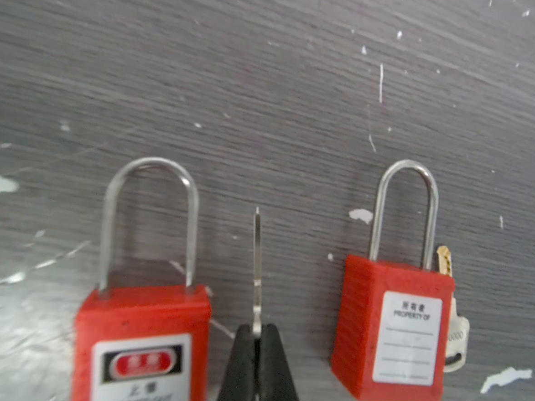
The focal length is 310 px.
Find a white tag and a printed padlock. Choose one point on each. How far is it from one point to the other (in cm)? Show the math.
White tag: pixel (141, 370), depth ~ 9.1 cm
Printed padlock: pixel (141, 328), depth ~ 9.1 cm
Offset in the image plane ~ 1.1 cm
Depth offset = 9.1 - 9.1 = 0.0 cm
Distance = sqrt(offset in the image plane**2 + depth offset**2) = sqrt(1.1**2 + 0.0**2) = 1.1 cm
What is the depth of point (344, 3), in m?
0.138
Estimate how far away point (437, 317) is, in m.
0.119
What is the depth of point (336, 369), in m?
0.123
